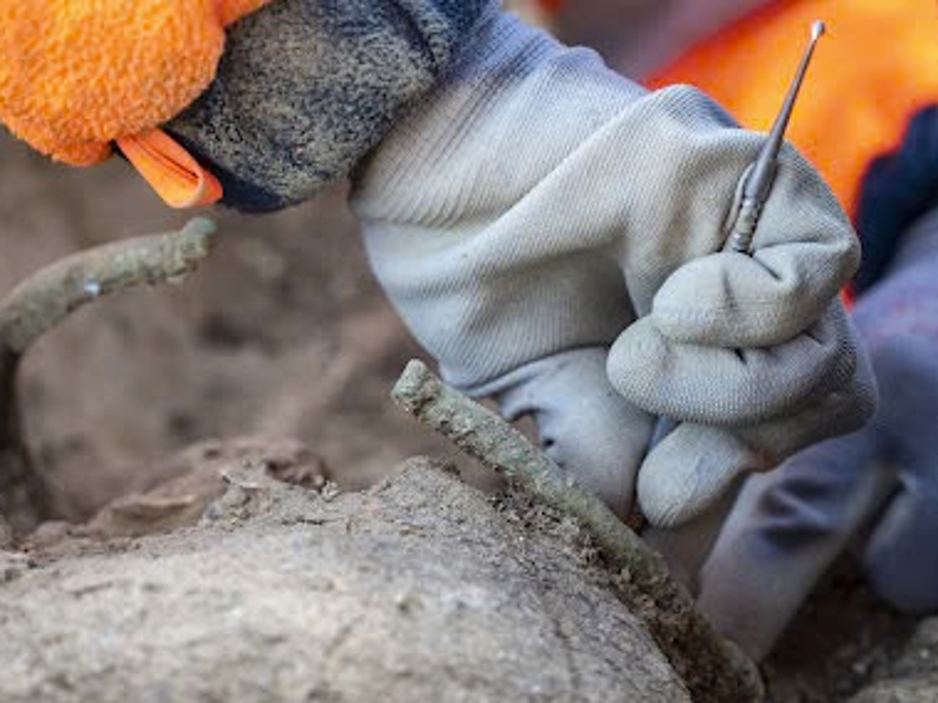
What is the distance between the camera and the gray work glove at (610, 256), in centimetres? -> 65.0 cm
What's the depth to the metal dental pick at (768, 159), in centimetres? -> 61.4 cm
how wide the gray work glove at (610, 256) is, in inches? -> 4.0 in
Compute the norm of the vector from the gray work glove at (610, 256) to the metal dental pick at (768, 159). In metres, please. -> 0.058 m
